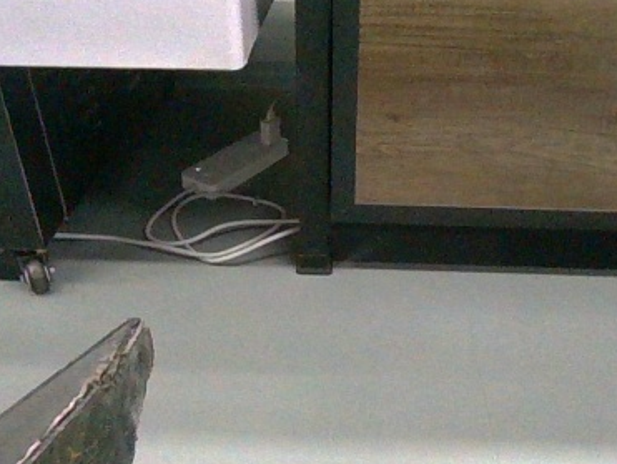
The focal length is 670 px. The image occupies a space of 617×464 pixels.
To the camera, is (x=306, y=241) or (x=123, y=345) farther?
(x=306, y=241)

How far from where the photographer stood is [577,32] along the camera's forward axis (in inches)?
29.24

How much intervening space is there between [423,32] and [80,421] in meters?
0.745

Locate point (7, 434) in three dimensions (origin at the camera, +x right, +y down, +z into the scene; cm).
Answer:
(-3.3, 2.2, 7.5)

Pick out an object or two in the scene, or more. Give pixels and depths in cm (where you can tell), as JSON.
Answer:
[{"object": "wood-grain panel", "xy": [607, 32], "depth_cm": 73.9}, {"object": "coiled white cable", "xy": [215, 235]}, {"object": "small plug block", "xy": [233, 168]}, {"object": "shelf", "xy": [316, 52], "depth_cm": 77.0}, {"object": "caster", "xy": [34, 276], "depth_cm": 92.4}]

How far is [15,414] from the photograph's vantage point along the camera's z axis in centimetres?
7.8

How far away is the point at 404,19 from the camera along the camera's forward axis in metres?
0.755

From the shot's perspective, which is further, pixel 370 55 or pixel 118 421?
pixel 370 55

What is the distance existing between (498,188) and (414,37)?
9.32 inches

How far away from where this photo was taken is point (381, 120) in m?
0.828

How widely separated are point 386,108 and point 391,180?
103 mm

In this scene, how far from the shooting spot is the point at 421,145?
2.765ft

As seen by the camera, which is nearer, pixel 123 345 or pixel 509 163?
pixel 123 345

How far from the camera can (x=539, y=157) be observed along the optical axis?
834 mm

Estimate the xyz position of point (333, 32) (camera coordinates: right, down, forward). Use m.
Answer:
(0.029, -0.233, 0.765)

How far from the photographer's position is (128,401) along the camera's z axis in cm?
9.4

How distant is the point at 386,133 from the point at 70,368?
77.5 cm

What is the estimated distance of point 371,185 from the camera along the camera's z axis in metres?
0.883
